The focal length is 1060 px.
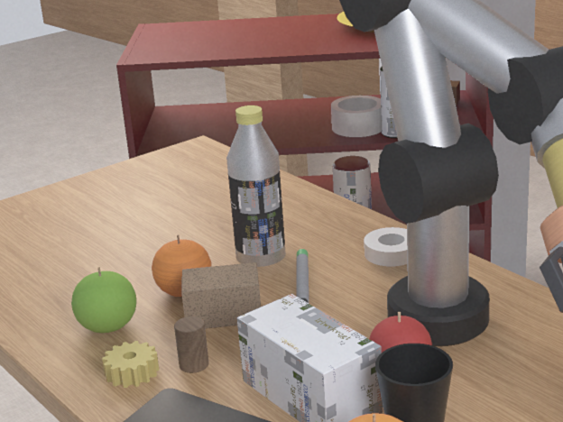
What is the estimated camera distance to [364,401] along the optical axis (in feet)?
3.17

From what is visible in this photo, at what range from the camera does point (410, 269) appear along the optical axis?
1.09 meters

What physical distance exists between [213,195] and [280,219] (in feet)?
0.76

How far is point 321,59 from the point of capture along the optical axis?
6.222 feet

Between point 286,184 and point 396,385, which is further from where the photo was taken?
point 286,184

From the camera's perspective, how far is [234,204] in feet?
4.10

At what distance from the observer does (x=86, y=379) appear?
1.07m

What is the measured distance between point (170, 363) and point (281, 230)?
250mm

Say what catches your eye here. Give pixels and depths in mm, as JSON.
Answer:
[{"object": "box", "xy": [220, 293], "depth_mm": 1131}, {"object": "cylinder", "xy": [191, 344], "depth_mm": 1057}, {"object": "phone", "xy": [198, 421], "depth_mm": 983}]

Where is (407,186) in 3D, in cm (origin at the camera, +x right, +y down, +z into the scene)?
(12.2, -2.4, 102.8)

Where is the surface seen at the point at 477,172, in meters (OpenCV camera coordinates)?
(0.191, -0.037, 1.029)

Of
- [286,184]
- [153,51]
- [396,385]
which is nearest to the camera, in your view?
[396,385]

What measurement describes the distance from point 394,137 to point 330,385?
43.17 inches

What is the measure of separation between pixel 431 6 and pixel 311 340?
0.33 metres

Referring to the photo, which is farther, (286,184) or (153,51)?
(153,51)

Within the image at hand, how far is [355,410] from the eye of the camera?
0.96 metres

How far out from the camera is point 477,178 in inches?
40.53

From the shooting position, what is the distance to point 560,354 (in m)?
1.05
